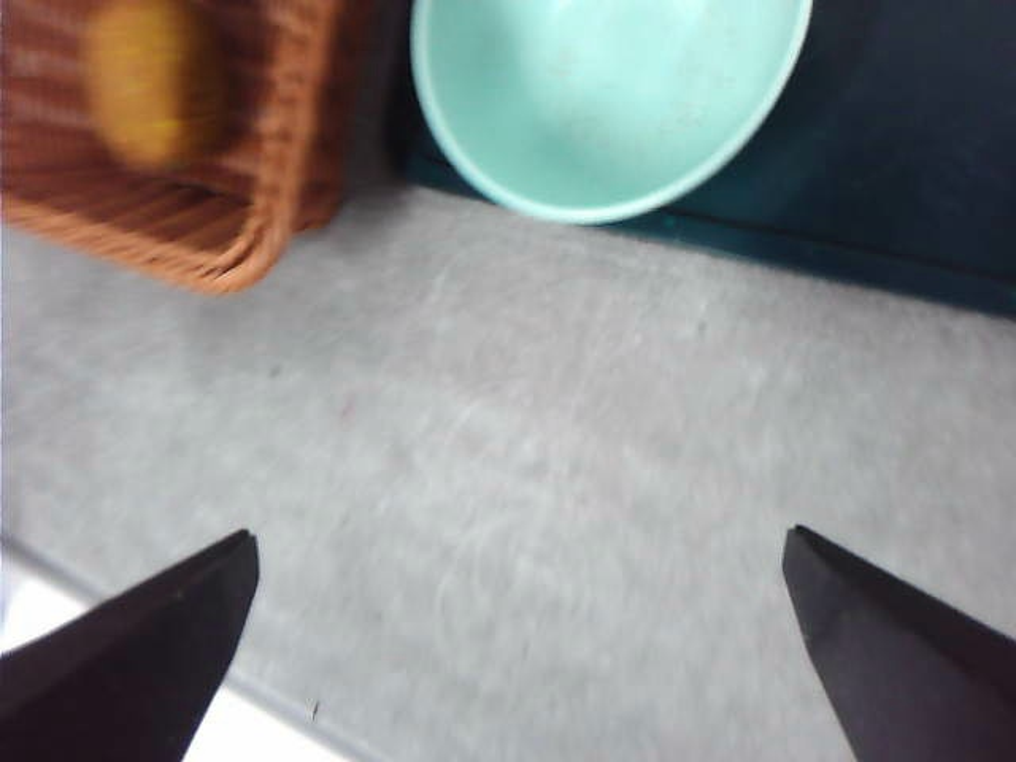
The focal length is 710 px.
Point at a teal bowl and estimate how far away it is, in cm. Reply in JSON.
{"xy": [580, 110], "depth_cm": 25.9}
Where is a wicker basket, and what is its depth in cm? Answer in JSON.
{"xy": [207, 229], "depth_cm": 29.1}
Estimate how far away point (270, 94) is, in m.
0.315
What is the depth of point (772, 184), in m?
0.241
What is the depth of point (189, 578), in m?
0.103
